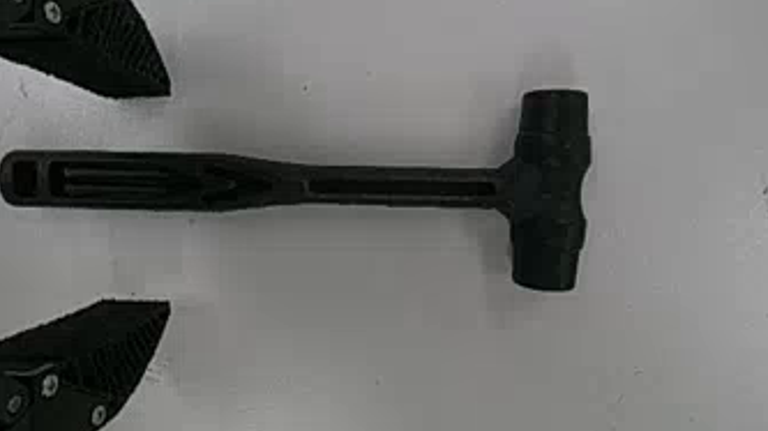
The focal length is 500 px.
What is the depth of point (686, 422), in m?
0.202
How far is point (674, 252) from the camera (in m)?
0.196
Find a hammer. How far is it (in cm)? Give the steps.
Location: (160, 183)
Endpoints: (1, 190), (580, 190)
Span in the image = 580 - 1 = 579 px
Real span ≈ 20.0 cm
Distance = focal length · real span / span in the image = 500 · 20.0 / 579 = 17.3 cm
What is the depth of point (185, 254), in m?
0.192
